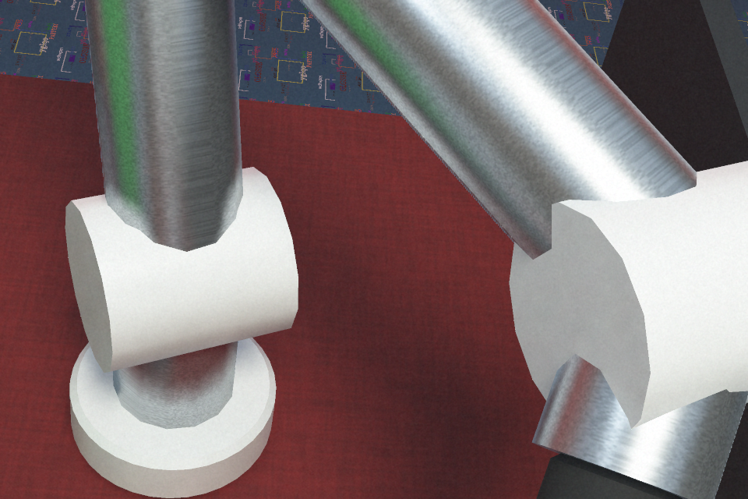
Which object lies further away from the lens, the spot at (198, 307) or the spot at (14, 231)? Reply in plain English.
It's the spot at (14, 231).
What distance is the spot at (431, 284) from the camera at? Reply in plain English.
Somewhere near 828 millimetres.
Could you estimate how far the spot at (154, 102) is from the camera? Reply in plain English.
Looks like 553 millimetres.
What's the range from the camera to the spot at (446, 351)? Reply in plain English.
Its depth is about 788 millimetres.
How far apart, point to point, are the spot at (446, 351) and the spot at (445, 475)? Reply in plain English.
It's about 95 millimetres.
